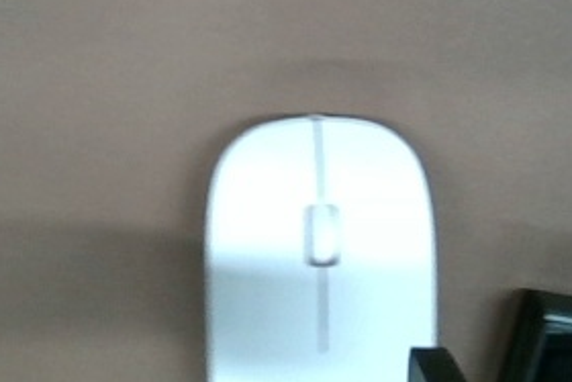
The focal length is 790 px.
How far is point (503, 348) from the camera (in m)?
0.224
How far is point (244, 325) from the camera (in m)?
0.200
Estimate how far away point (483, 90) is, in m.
0.207
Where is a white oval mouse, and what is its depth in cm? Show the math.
Pixel: (321, 221)
Edge pixels: (207, 307), (436, 307)
Size in pixels = 436 - 207 = 229 px
Actual size: about 5.7 cm
Depth = focal length * actual size / size in pixels = 790 * 5.7 / 229 = 19.7 cm
